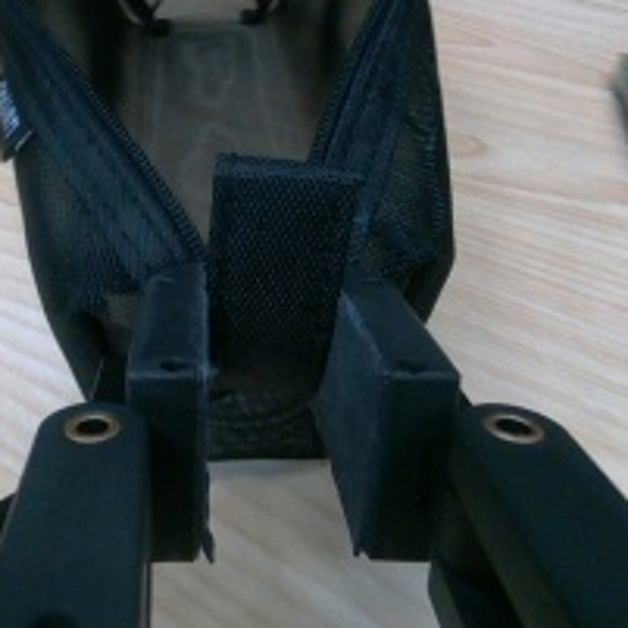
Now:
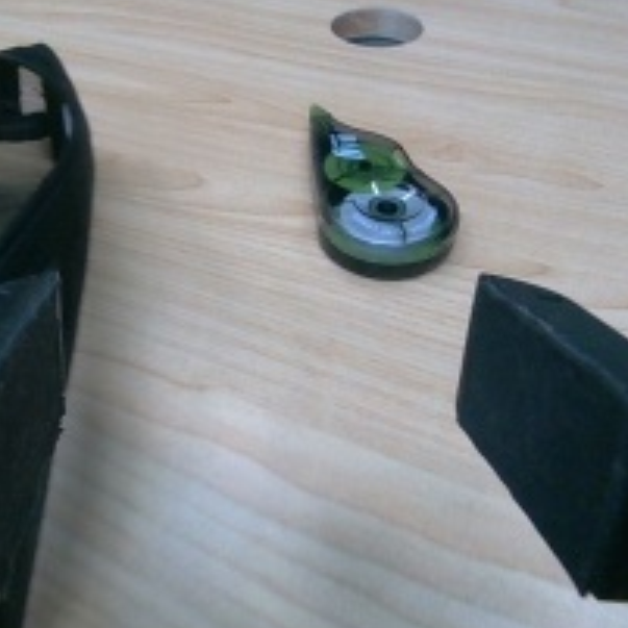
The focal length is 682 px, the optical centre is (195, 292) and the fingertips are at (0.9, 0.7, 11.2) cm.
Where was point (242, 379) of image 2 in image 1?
[625, 439]
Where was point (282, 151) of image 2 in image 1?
[583, 114]
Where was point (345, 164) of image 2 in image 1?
out of view
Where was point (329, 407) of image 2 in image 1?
out of view
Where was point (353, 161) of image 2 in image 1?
out of view
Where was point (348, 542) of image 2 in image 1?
out of view
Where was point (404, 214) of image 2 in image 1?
out of view
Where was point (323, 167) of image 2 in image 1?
out of view
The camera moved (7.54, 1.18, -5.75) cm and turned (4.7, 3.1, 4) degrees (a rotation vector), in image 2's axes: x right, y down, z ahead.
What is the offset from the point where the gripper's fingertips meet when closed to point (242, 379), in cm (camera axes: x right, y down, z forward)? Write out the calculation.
Same point in image 1: (625, 439)
Lens distortion: small
Without the rotation = (625, 439) rotated by (-4.7, -3.1, -4) degrees = (594, 464)
Shift in x = 594 - 242 = 352 px
Pixels from centre = 594 - 195 = 399 px
Depth = (focal length * move right - pixels from centre * move ahead) / shift = (682 * 7.54 - 399 * (-5.75)) / 352 = (5142.28 - (-2294.25)) / 352 = 7436.53 / 352 = 21.1 cm
Right of the camera = (x - centre x) * depth / focal length = (242 - 195) * 21.1 / 682 = 1.5 cm
Down from the camera = (y - centre y) * depth / focal length = (379 - 292) * 21.1 / 682 = 2.7 cm
Offset = (right, down, depth) - fingertips = (1.5, 2.7, 21.1) - (0.9, 0.7, 11.2) = (0.6, 2.0, 9.9) cm
Between the fingers? no
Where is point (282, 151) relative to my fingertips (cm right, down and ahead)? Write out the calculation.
Same point in image 1: (583, 114)
Lens distortion: small
Without the rotation = (583, 114) rotated by (-4.7, -3.1, -4) degrees = (518, 153)
Shift in x = 518 - 282 = 236 px
Pixels from centre = 518 - 195 = 323 px
Depth = (focal length * move right - pixels from centre * move ahead) / shift = (682 * 7.54 - 323 * (-5.75)) / 236 = (5142.28 - (-1857.25)) / 236 = 6999.53 / 236 = 29.7 cm
Right of the camera = (x - centre x) * depth / focal length = (282 - 195) * 29.7 / 682 = 3.8 cm
Down from the camera = (y - centre y) * depth / focal length = (151 - 292) * 29.7 / 682 = -6.1 cm
Offset = (right, down, depth) - fingertips = (3.8, -6.1, 29.7) - (0.9, 0.7, 11.2) = (2.9, -6.8, 18.5) cm
Between the fingers? no
